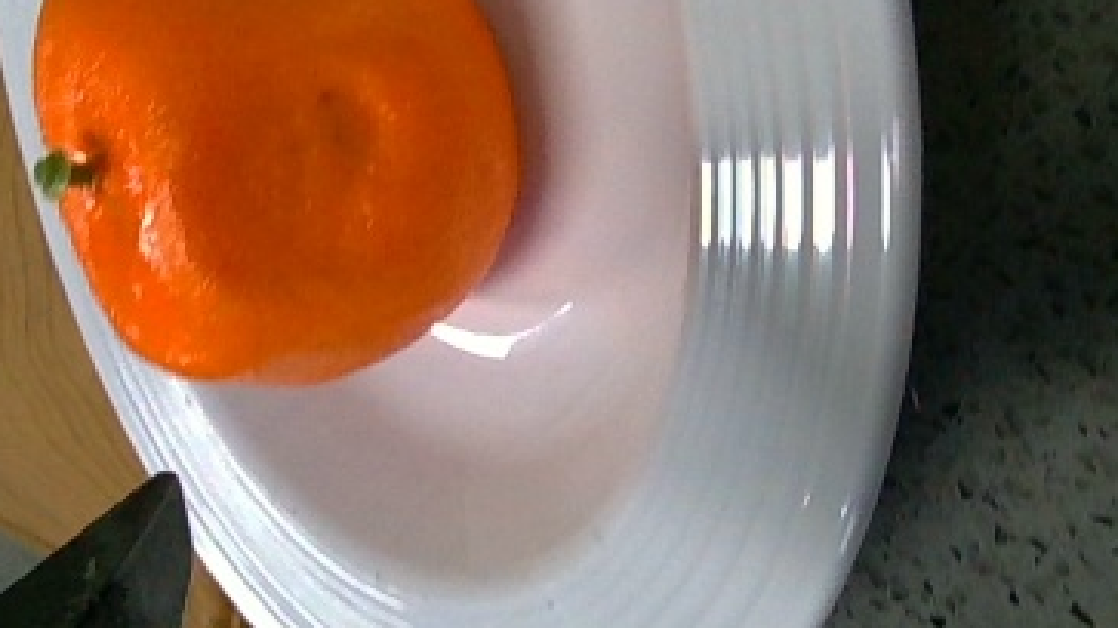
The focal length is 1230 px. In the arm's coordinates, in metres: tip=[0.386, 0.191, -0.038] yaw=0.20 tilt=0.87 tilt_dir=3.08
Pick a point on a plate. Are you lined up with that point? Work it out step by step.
Plate: pixel (811, 220)
Where the gripper would land if lowered vertically: (857, 410)
Error right in the picture ~ -0.008 m
Error up in the picture ~ 0.017 m
Picture right, in the arm's axes = (cos(yaw), sin(yaw)) = (cos(0.20), sin(0.20)) = (0.980, 0.199)
Picture up, in the arm's axes = (-sin(yaw), cos(yaw)) = (-0.199, 0.980)
Move = error right * picture right + error up * picture up = -0.008 * (0.980, 0.199) + 0.017 * (-0.199, 0.980) = (-0.011, 0.015) m
New position = tip + move = (0.386, 0.191) + (-0.011, 0.015) = (0.375, 0.206) m
Length of the move = sqrt((-0.011)**2 + 0.015**2) = 0.019 m
Lined up (within 0.02 m)? 0.019 < 0.02, so yes
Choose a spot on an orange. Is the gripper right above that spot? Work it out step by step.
Orange: pixel (281, 136)
Where the gripper would land if lowered vertically: (857, 410)
Error right in the picture ~ -0.079 m
Error up in the picture ~ 0.013 m
Picture right, in the arm's axes = (cos(yaw), sin(yaw)) = (cos(0.20), sin(0.20)) = (0.980, 0.199)
Picture up, in the arm's axes = (-sin(yaw), cos(yaw)) = (-0.199, 0.980)
Move = error right * picture right + error up * picture up = -0.079 * (0.980, 0.199) + 0.013 * (-0.199, 0.980) = (-0.080, -0.003) m
New position = tip + move = (0.386, 0.191) + (-0.080, -0.003) = (0.306, 0.188) m
Length of the move = sqrt((-0.080)**2 + (-0.003)**2) = 0.080 m
Lined up (within 0.02 m)? 0.080 >= 0.02, so no
